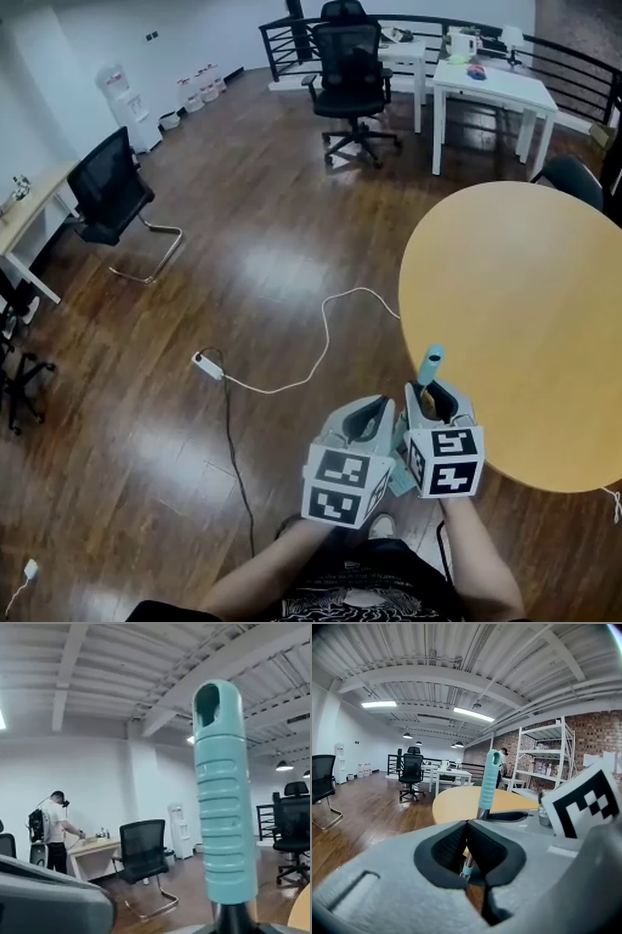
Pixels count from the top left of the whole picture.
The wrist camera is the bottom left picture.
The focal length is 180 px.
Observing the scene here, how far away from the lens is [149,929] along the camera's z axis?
4.513 feet

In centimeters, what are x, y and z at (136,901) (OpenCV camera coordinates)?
(-34.4, 144.0, 205.4)

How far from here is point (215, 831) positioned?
6.8 centimetres

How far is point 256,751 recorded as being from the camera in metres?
5.02

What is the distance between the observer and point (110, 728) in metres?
3.85

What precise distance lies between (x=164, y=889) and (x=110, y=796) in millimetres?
1966

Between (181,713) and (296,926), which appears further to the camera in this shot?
(181,713)

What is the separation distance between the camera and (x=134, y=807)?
3.68 m

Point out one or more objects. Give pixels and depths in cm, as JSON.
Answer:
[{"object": "grip", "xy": [221, 795], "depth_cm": 7.2}]

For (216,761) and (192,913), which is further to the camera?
(192,913)

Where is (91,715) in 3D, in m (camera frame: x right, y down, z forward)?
(-1.191, -1.143, 3.687)

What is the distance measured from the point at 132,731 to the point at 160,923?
3.29 m

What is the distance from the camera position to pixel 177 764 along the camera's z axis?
14.354 ft

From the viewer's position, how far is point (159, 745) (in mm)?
4250

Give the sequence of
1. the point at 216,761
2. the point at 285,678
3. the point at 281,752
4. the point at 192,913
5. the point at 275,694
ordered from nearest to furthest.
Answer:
the point at 216,761 < the point at 192,913 < the point at 285,678 < the point at 275,694 < the point at 281,752

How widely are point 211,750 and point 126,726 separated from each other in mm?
4087

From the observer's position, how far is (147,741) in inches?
155.84

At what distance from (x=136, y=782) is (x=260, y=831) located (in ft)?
9.25
